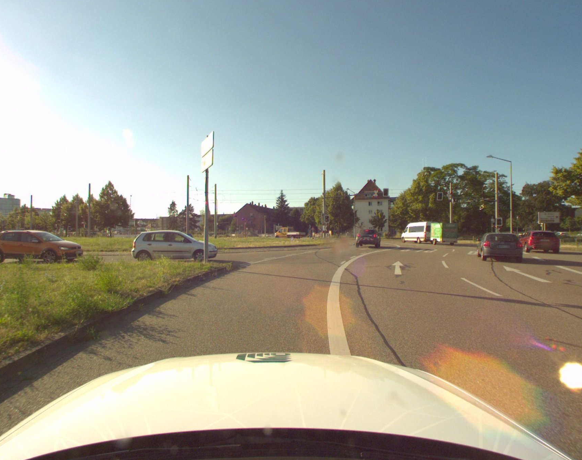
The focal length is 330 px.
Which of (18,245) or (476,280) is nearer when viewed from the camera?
(476,280)

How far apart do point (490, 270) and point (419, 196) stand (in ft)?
148

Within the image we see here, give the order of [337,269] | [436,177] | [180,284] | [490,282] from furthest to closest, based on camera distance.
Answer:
1. [436,177]
2. [337,269]
3. [490,282]
4. [180,284]

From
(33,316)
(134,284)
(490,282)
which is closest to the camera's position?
(33,316)

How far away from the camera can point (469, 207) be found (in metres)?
67.4

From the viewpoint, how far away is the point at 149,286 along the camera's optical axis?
7.13m

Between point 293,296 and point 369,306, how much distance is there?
1.62 meters

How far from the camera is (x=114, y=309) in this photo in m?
5.25

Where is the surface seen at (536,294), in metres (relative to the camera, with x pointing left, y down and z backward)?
(-6.07, 1.60, -9.02)

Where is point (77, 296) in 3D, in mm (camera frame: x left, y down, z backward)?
(3519, 1078, -5090)

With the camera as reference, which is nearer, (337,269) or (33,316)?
(33,316)

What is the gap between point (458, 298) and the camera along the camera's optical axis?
810 cm

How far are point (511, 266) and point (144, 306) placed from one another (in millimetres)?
15905

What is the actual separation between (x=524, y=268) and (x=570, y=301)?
23.7 ft

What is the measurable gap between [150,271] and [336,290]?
203 inches

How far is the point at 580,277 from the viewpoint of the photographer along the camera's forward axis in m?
12.6

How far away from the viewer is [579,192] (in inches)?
1178

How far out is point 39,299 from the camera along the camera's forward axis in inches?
208

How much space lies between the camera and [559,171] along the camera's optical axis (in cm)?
3047

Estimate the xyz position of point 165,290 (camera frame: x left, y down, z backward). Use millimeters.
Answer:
(2866, 1334, -7208)

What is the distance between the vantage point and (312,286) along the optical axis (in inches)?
359

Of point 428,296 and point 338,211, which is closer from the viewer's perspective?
point 428,296

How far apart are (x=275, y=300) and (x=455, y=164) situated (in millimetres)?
63437
